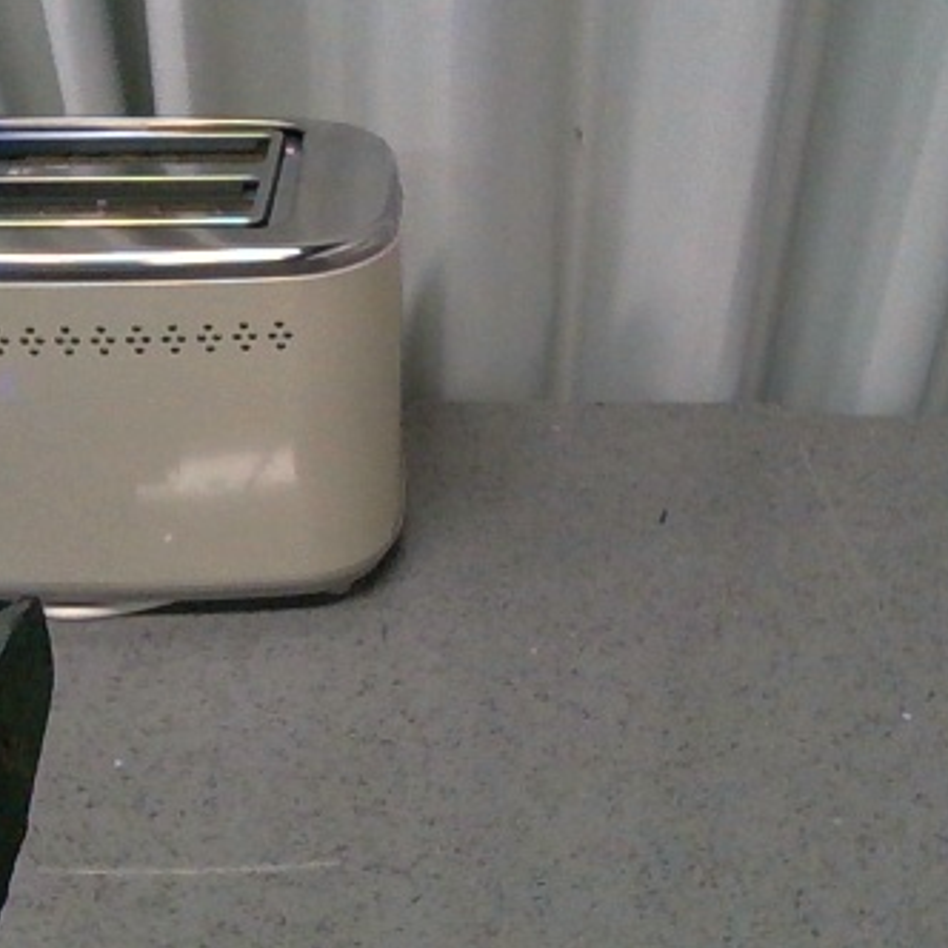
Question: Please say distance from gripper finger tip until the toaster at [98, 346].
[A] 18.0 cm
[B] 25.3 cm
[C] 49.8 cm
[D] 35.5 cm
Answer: D

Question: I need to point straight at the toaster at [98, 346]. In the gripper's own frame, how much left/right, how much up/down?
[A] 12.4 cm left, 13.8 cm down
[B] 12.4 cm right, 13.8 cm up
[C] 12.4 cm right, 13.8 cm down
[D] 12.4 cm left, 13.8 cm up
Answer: A

